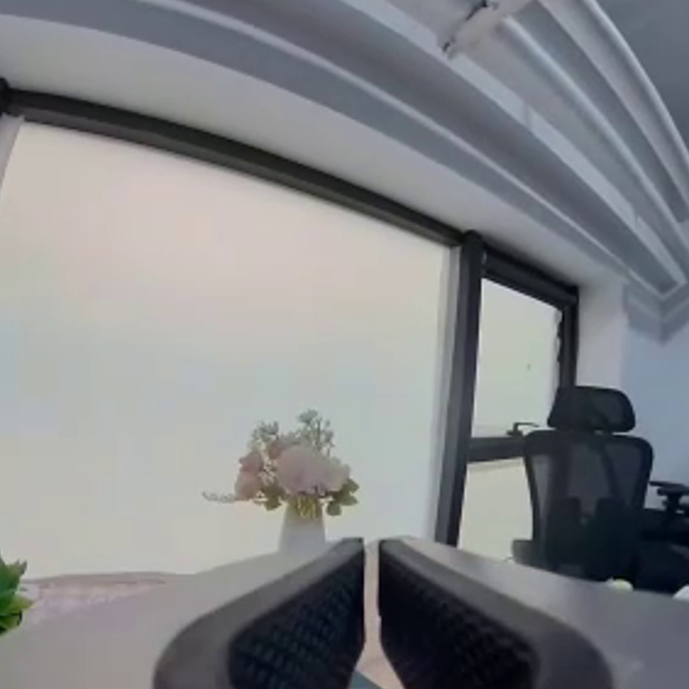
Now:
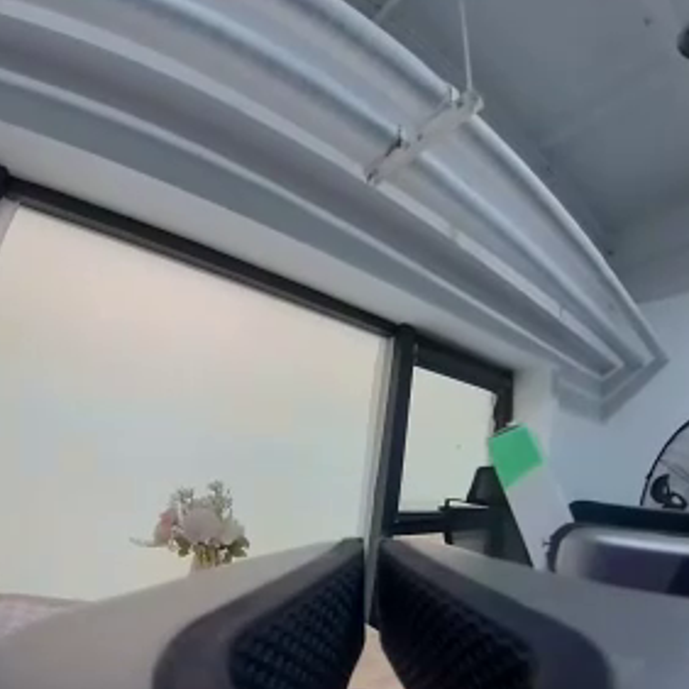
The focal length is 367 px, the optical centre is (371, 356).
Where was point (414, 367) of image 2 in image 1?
[482, 280]
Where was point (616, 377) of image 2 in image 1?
[678, 295]
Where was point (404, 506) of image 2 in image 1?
[477, 432]
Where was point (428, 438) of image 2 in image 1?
[499, 358]
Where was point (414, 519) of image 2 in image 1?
[487, 444]
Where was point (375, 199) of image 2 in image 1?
[445, 78]
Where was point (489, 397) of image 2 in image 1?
[555, 314]
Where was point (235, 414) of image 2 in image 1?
[295, 337]
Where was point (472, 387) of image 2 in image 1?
[539, 302]
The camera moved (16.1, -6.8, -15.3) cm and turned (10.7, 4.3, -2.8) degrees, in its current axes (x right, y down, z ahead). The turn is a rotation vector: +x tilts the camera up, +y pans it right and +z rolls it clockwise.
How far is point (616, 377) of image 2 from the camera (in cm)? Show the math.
Match in image 1: (678, 295)
Lens distortion: too large to triangulate
Estimated depth ≈ 256.6 cm
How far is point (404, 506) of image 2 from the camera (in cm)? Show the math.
Match in image 1: (477, 432)
Lens distortion: too large to triangulate
Estimated depth ≈ 162.2 cm
